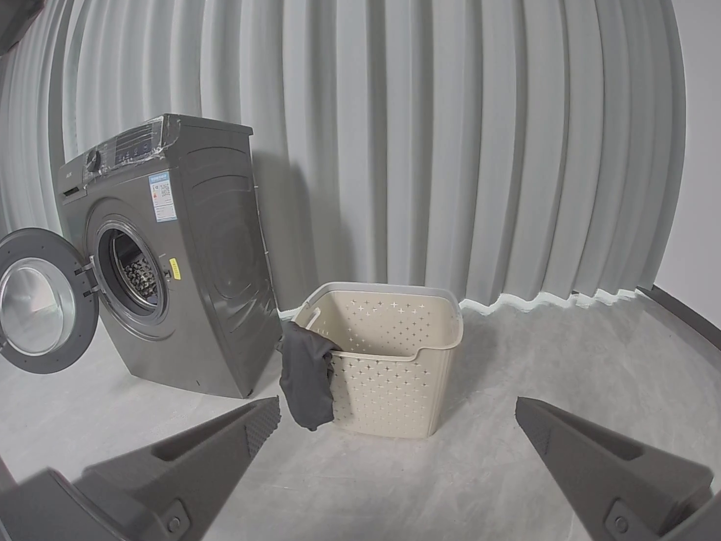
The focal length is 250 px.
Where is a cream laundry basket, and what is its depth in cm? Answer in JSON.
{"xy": [393, 368], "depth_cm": 51.8}
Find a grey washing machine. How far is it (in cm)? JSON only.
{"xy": [177, 260], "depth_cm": 51.0}
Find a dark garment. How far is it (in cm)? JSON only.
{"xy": [306, 374], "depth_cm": 50.3}
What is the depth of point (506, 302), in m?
1.30
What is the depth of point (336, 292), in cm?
74.9
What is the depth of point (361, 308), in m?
0.76
